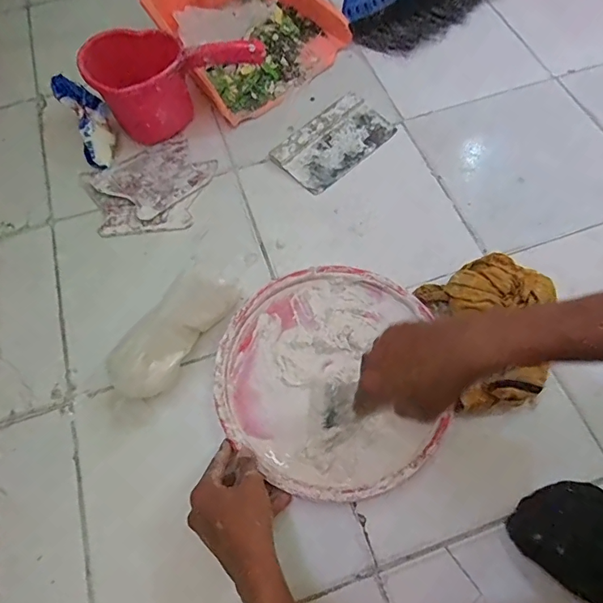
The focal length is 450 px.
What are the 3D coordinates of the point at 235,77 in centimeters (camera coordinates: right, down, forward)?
(-11.6, -39.5, 78.4)

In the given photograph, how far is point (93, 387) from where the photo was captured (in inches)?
22.68

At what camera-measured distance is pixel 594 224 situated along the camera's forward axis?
68.5 centimetres

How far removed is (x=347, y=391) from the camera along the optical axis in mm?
524

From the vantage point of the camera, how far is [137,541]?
49.4 cm

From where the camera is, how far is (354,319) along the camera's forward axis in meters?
0.59

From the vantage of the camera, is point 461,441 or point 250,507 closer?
point 250,507

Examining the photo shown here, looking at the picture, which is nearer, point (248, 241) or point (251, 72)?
point (248, 241)

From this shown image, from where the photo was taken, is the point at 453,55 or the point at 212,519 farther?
the point at 453,55

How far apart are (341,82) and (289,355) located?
52.0 centimetres

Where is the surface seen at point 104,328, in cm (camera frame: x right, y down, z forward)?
(-27.1, 3.8, 61.3)

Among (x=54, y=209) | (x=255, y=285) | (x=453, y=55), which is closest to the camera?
(x=255, y=285)

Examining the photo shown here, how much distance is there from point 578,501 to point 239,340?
1.414 ft

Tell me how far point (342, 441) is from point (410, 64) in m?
0.72

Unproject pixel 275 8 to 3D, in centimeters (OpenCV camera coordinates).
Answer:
(-5.0, -55.3, 83.9)

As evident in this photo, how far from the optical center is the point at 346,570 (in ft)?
1.59

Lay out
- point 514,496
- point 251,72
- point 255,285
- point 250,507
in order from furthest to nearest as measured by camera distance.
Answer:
point 251,72 → point 255,285 → point 514,496 → point 250,507

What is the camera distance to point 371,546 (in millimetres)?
488

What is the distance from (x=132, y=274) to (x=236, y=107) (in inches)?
13.58

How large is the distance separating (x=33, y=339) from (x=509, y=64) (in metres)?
0.95

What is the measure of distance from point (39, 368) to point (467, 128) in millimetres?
721

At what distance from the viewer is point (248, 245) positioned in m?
0.66

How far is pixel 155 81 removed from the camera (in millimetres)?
661
